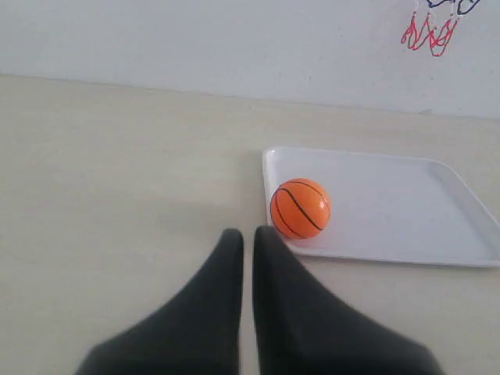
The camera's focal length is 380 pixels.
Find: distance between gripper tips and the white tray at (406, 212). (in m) 0.376
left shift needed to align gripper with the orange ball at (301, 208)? no
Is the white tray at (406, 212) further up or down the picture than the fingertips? up
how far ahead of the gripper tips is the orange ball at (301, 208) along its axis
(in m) 0.219
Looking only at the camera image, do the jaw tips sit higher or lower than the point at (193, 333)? higher
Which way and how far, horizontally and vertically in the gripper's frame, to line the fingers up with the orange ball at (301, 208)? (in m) 0.047 right, 0.086 down
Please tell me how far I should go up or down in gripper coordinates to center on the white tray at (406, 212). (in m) 0.131 down
